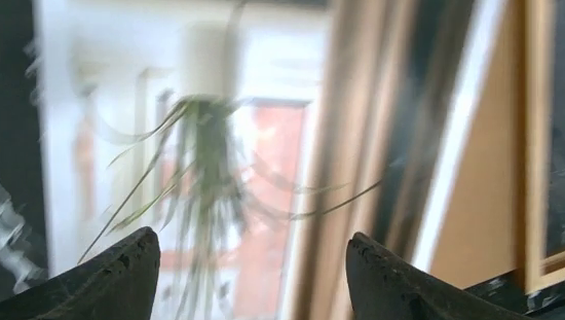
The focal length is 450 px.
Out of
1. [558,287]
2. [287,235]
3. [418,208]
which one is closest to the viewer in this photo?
[287,235]

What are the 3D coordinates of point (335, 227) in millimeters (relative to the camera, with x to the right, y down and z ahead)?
(41, 53, 346)

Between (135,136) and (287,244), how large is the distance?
0.138 metres

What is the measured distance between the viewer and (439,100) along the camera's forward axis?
0.337 metres

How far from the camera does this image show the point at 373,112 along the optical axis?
0.325 metres

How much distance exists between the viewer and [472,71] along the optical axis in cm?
33.7

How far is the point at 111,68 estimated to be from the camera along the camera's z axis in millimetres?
266

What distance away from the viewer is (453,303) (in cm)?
8.6

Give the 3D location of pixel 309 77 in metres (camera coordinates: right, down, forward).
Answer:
(0.018, -0.055, 0.303)

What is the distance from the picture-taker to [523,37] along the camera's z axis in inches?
13.42

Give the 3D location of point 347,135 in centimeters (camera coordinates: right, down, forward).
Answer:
(4.6, -1.7, 32.4)

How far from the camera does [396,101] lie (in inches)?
12.88

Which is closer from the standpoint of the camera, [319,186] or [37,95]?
[37,95]

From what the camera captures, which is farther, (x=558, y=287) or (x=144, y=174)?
(x=558, y=287)

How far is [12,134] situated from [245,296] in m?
0.199

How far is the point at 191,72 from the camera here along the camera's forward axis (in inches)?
11.05

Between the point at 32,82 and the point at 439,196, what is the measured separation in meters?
0.304

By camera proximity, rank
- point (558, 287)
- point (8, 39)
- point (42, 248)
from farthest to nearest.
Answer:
point (558, 287)
point (42, 248)
point (8, 39)

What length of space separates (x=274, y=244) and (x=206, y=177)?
0.076m

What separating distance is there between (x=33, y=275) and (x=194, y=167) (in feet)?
0.440

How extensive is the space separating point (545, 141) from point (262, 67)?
0.255 meters

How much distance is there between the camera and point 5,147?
262 millimetres

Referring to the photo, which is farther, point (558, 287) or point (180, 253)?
point (558, 287)
